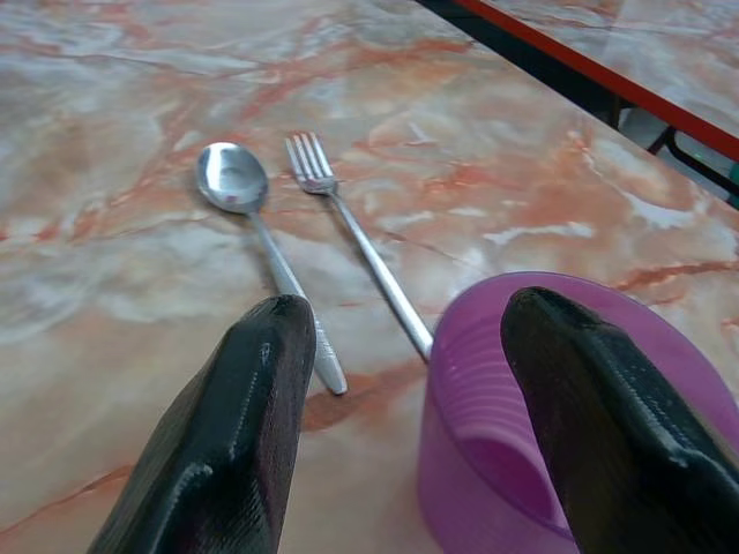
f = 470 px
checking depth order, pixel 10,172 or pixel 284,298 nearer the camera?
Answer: pixel 284,298
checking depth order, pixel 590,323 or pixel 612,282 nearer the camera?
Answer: pixel 590,323
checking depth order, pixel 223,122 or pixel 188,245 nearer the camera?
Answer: pixel 188,245
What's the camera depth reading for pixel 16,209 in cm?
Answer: 27.0 centimetres
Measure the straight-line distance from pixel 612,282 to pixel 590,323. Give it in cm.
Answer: 20.4 centimetres
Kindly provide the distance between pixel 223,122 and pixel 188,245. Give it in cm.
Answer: 13.8 centimetres
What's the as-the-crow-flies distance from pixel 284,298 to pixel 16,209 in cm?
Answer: 25.9 centimetres
